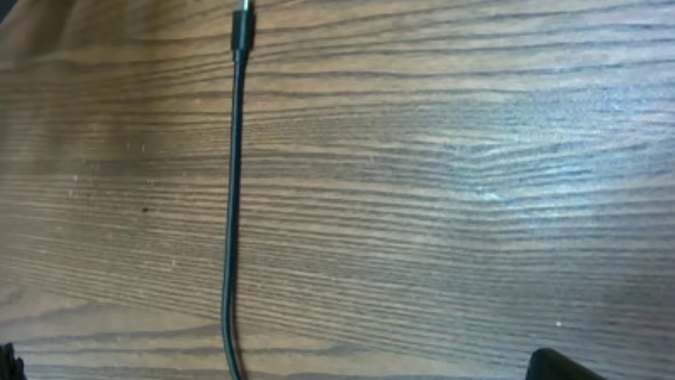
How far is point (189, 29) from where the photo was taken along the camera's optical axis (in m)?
0.295

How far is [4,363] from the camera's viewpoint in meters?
0.082

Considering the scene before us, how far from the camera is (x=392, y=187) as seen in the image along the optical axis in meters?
0.247

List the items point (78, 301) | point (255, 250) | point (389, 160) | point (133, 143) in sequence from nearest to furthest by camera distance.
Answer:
point (389, 160), point (255, 250), point (133, 143), point (78, 301)

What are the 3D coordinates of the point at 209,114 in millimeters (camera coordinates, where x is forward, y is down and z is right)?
(291, -41, -69)

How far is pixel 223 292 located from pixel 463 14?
0.178m

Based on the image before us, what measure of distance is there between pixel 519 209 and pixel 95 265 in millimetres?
254

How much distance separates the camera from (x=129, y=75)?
317 mm

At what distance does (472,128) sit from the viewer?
0.231m

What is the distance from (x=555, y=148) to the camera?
0.218 m

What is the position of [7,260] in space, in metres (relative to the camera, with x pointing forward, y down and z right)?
(0.379, 0.052, -0.241)

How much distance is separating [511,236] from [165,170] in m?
0.187

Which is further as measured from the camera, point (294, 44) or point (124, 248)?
point (124, 248)

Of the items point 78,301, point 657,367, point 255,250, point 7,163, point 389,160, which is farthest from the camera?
point 7,163

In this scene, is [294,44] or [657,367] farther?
[294,44]

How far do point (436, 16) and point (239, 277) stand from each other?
0.159 meters

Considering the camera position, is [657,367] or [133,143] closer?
[657,367]

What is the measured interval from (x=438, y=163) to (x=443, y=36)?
0.175 feet

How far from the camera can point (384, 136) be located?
0.248 m

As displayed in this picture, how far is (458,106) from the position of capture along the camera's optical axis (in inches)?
9.18

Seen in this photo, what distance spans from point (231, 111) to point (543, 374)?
22.3 cm

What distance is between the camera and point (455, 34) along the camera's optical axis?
9.16 inches

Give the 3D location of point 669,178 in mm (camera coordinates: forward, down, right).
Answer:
(203, -4, 114)
